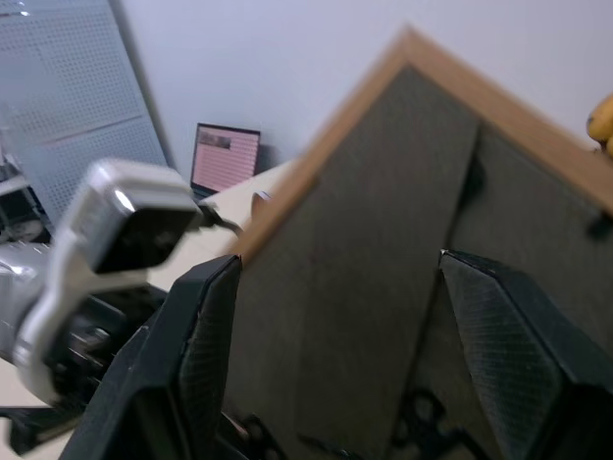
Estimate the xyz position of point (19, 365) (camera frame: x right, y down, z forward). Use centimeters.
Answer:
(-12.2, 5.7, 16.0)

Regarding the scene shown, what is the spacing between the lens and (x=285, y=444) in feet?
0.498

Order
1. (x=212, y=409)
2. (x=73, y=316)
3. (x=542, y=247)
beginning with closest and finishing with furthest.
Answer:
1. (x=212, y=409)
2. (x=542, y=247)
3. (x=73, y=316)

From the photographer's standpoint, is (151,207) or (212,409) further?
(151,207)

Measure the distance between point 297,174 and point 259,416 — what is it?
0.322ft

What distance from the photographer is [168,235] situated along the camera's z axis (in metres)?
0.171

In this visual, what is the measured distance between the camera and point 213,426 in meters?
0.073

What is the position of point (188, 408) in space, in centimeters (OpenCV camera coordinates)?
(-1.9, 2.9, 6.2)

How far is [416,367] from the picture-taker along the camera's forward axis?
0.419ft

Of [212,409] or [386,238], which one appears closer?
[212,409]

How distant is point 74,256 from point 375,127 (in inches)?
5.13

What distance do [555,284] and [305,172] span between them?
0.090 meters

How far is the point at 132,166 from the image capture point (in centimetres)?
15.6

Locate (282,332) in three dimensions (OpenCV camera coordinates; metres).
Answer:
(-0.009, 0.040, 0.149)

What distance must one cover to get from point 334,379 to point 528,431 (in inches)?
3.27

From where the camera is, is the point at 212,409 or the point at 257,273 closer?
the point at 212,409

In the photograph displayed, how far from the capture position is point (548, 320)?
2.66 inches

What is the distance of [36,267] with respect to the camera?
0.621ft

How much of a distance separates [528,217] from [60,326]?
18.4 centimetres

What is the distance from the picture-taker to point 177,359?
0.061 m

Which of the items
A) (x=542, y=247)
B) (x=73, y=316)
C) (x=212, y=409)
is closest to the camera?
(x=212, y=409)

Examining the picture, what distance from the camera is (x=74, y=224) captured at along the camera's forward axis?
15.4 centimetres

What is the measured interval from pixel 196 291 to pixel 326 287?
2.87 inches
